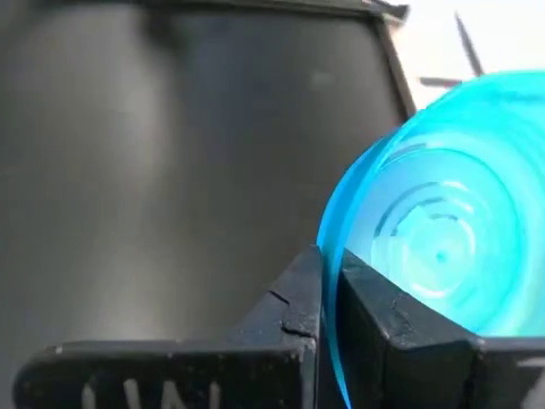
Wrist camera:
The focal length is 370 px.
depth reading for the surface at column 11, row 281 = 38 cm.
closest between the surface at column 82, row 306 and the surface at column 455, row 268 = The surface at column 455, row 268.
the surface at column 25, row 55 z distance from camera = 49 cm.
the surface at column 320, row 159 vs the surface at column 298, row 264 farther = The surface at column 320, row 159.
the surface at column 369, row 306 z distance from camera = 7 cm.
the surface at column 25, row 55 → the surface at column 11, row 281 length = 30 cm.
